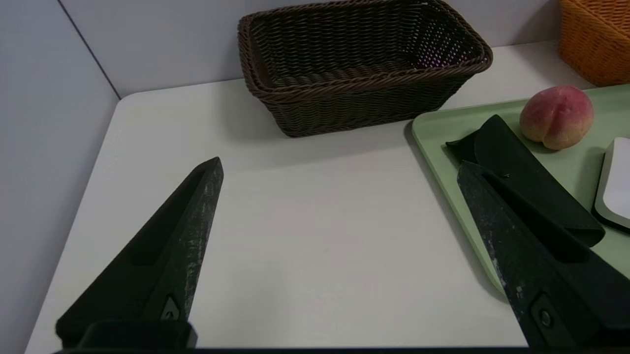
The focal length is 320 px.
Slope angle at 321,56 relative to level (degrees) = 81°
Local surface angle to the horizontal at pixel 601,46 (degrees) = 69°
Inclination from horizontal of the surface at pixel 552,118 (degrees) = 75°
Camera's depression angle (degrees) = 50°
